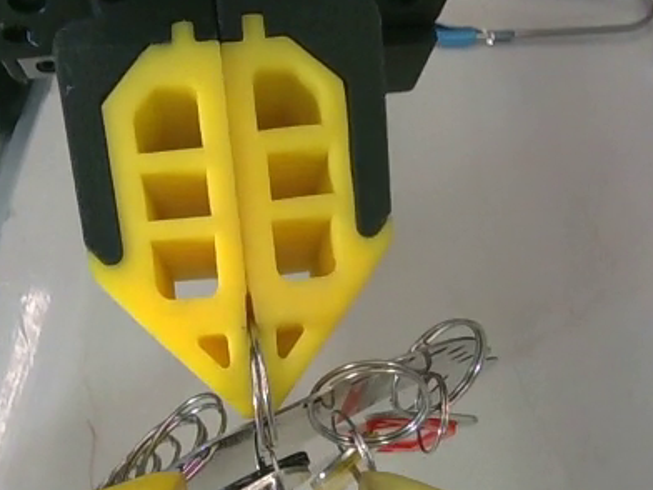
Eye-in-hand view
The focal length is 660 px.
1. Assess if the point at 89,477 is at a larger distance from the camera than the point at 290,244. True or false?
true
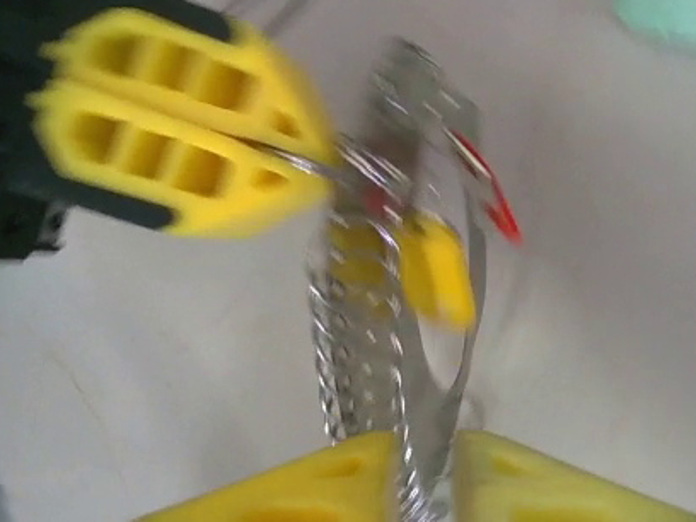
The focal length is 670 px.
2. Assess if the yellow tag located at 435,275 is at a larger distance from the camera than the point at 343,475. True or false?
true
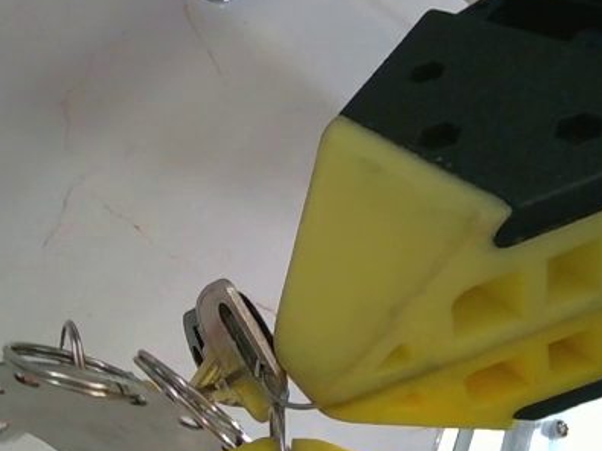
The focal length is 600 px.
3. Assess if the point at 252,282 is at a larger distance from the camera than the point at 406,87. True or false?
true
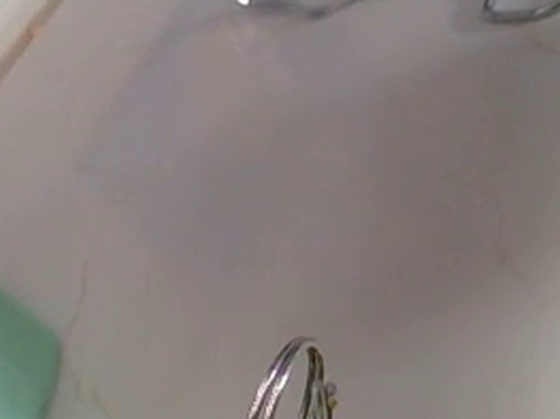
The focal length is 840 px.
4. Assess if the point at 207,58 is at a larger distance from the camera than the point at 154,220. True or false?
true
